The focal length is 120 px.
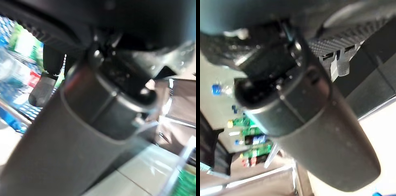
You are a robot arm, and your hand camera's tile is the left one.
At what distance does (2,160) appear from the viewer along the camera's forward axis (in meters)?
0.453

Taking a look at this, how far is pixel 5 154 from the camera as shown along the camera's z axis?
0.458 metres

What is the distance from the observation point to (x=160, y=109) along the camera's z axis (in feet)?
4.515

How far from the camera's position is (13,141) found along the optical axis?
47.4cm
